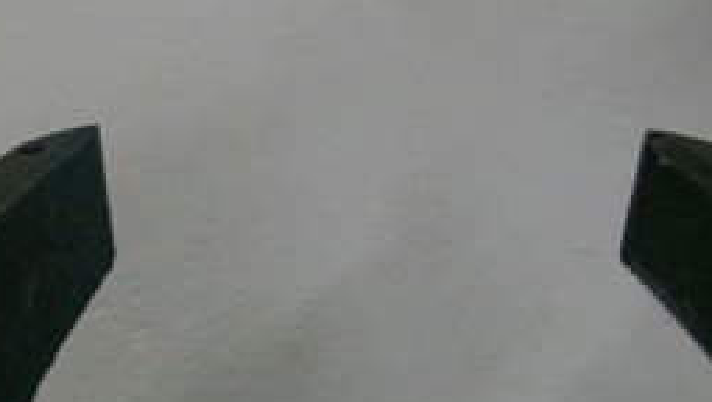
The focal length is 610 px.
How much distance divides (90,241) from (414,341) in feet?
0.295

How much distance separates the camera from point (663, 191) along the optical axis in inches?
3.62

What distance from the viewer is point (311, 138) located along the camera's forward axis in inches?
7.42

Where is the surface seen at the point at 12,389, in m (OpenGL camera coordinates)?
(-0.042, -0.023, -0.073)

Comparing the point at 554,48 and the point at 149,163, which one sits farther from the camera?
the point at 554,48

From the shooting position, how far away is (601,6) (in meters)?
0.235

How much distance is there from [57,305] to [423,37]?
0.166 m

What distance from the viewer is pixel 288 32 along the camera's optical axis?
212 millimetres

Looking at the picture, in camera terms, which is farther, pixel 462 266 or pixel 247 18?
pixel 247 18

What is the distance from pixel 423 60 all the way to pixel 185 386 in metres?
0.131

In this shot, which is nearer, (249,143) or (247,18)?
(249,143)

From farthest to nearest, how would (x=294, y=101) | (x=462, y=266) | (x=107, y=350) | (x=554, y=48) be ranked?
(x=554, y=48), (x=294, y=101), (x=462, y=266), (x=107, y=350)

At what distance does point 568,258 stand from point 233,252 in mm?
94

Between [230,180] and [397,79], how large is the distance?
6.8 centimetres

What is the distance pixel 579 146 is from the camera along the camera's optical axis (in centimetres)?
19.7

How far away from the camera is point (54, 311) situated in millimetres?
83

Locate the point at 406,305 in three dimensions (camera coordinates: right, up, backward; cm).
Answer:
(1.3, -2.7, -16.2)

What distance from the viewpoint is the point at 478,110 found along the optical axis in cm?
20.1

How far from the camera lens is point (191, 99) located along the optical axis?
0.631ft

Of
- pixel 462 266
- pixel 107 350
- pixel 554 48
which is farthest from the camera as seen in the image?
pixel 554 48

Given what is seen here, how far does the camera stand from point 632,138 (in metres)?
0.200

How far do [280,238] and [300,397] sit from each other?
0.143 ft

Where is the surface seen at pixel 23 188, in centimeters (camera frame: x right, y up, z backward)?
(-4.3, 0.2, -7.6)
